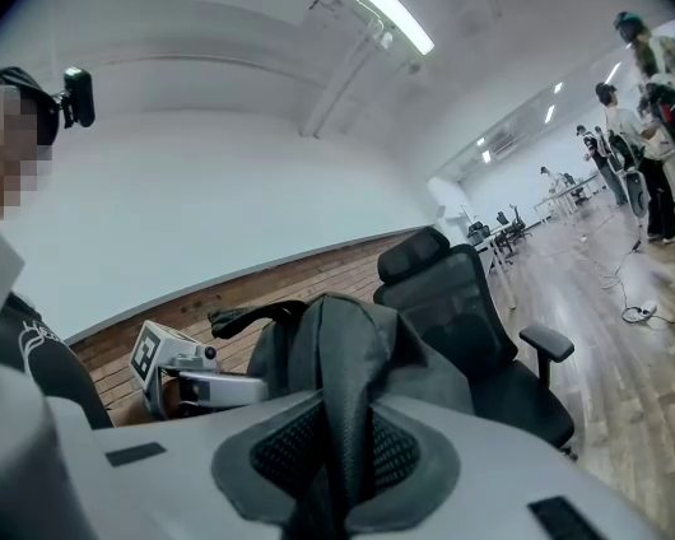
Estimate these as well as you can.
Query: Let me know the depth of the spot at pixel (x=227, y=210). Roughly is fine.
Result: Around 1.01 metres
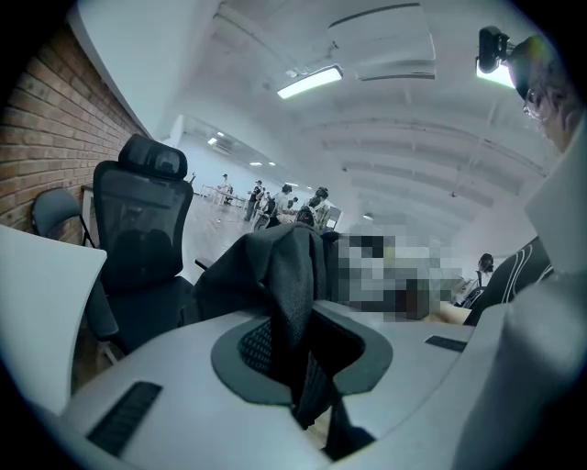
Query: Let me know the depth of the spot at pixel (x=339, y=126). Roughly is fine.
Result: Around 2.51 metres
